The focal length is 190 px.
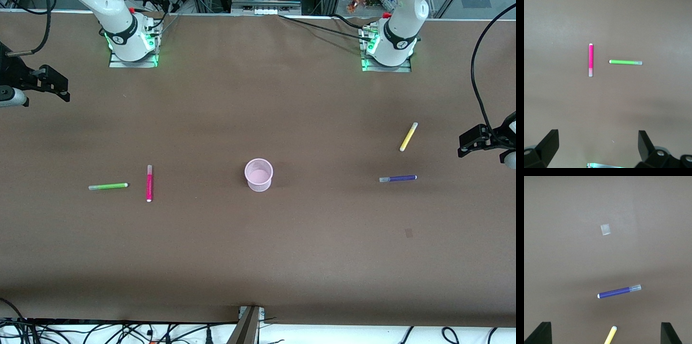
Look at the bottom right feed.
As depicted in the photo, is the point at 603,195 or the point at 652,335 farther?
the point at 652,335

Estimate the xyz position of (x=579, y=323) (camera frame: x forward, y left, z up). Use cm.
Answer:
(57.7, 8.6, -19.4)

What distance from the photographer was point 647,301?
561 millimetres

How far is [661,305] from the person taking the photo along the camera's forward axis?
56.1cm

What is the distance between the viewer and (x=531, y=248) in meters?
0.561

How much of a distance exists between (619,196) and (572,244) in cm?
19.6

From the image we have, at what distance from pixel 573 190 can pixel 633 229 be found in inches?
8.12

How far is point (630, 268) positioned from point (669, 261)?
0.391 feet

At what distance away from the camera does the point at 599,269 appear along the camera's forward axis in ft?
1.830

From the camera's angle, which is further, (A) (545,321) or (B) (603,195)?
(A) (545,321)

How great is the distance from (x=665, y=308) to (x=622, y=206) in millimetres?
333

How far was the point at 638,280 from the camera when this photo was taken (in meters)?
0.556

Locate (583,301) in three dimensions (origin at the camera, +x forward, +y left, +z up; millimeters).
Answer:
(570, 75, -128)

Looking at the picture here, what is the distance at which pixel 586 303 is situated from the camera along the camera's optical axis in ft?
1.869

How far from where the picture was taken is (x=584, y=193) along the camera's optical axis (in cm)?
53.8

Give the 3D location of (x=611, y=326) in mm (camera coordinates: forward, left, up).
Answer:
(574, -12, -203)

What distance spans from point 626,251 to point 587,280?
14.4 centimetres

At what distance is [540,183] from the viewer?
0.540 m

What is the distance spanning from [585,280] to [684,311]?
317 mm

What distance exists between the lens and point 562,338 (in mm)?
584
